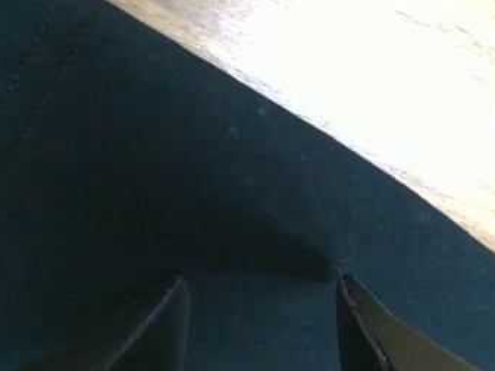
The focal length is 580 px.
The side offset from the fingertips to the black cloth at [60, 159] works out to 1.7 in to the left.
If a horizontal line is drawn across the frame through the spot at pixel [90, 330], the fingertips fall above it.
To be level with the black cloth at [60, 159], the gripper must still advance 0.4 in.
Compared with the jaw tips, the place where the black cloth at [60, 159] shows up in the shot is higher.
